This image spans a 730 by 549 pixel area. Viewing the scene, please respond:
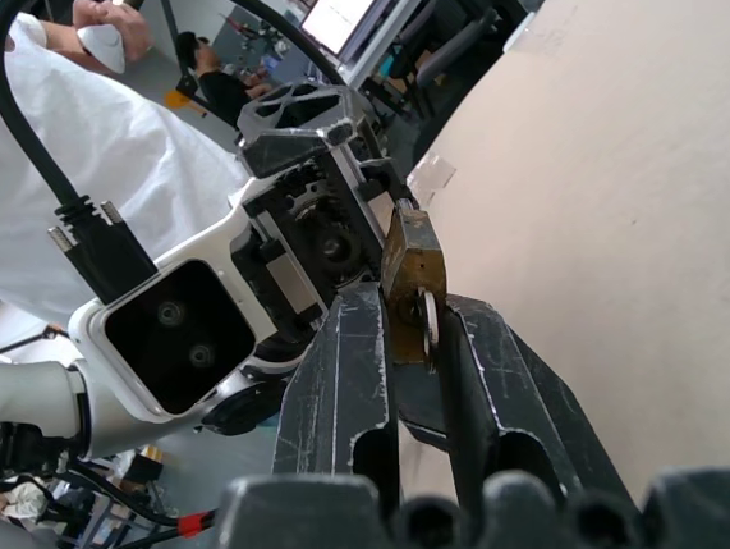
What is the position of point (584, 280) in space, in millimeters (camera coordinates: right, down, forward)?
(120, 3, 272)

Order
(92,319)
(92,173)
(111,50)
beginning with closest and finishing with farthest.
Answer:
(92,319) → (92,173) → (111,50)

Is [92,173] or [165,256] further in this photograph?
[92,173]

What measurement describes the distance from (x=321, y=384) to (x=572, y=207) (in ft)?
0.943

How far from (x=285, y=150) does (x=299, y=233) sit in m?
0.029

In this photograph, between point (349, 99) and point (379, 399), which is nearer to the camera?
point (379, 399)

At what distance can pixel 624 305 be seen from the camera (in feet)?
0.792

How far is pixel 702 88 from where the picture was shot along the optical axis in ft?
0.887

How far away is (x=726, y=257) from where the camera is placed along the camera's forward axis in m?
0.209

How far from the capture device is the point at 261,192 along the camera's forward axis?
15.3 cm

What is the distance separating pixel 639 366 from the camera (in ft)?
0.713

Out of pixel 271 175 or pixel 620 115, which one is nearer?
pixel 271 175

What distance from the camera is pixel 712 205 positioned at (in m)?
0.228

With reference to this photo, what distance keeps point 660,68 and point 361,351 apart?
1.097 ft

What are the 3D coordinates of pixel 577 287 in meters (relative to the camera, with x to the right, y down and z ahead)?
(0.117, 0.007, 0.274)

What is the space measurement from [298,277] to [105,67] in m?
0.765

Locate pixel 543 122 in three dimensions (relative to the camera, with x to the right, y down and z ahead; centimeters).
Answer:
(14.4, -12.3, 40.2)

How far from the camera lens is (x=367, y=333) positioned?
0.247 ft

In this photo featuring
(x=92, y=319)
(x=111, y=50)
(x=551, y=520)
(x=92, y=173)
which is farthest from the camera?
(x=111, y=50)

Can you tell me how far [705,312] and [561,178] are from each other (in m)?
0.157

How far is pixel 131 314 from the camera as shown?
0.145m

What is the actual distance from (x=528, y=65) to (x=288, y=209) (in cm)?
42.9

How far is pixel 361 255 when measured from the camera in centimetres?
15.9
